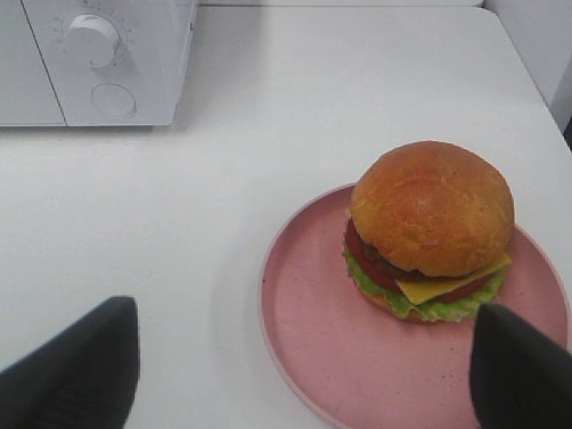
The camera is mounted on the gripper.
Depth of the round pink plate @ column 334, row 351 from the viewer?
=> It's 14.5 in away.
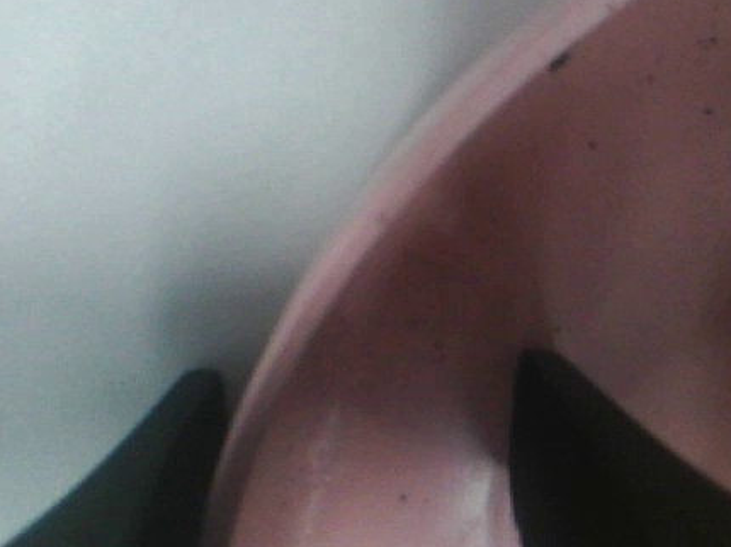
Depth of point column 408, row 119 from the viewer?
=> It's 3.7 in away.
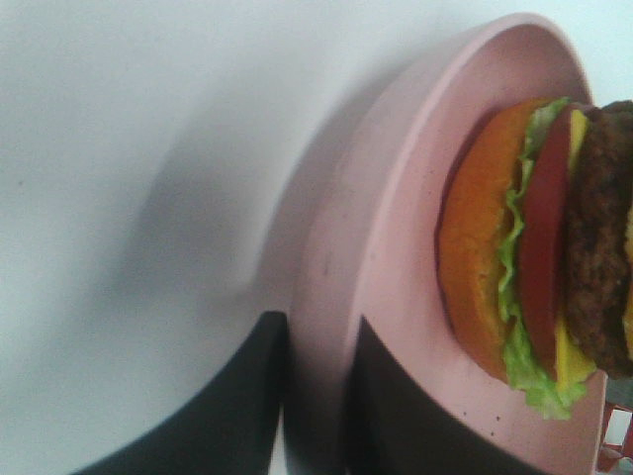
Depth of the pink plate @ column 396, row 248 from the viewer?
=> It's 5.8 in away.
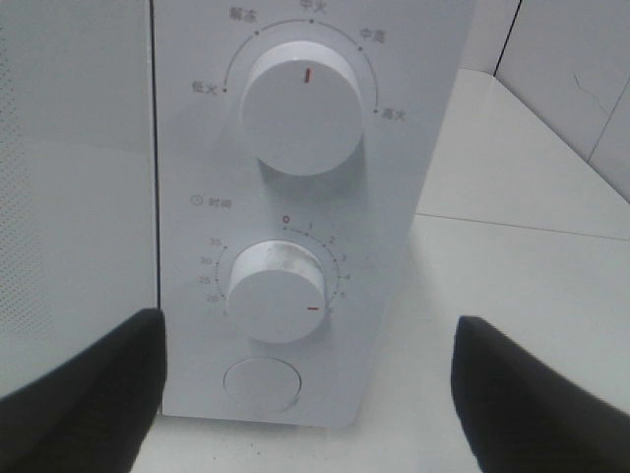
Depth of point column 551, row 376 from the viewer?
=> It's 3.6 in away.
